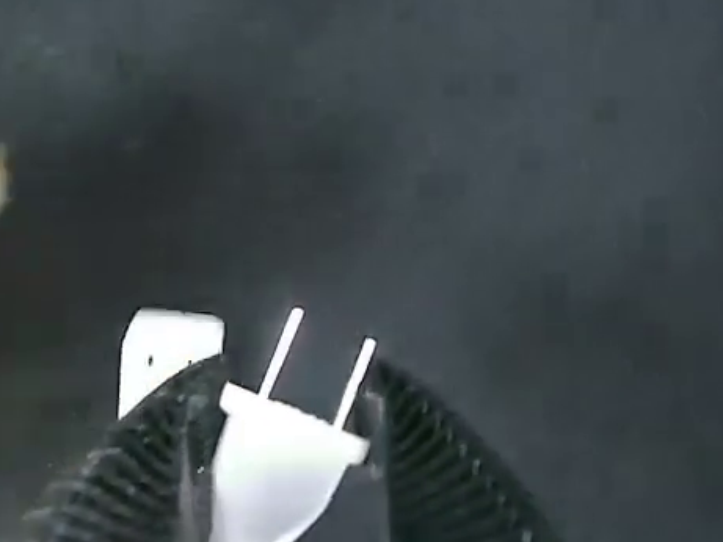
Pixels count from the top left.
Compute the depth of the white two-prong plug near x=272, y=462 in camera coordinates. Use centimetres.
Roughly 11.3 cm.
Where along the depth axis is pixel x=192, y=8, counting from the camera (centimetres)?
Its depth is about 20.6 cm.
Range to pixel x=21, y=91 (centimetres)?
Looks like 20.8 cm.
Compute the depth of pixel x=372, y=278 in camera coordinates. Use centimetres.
Around 23.7 cm.
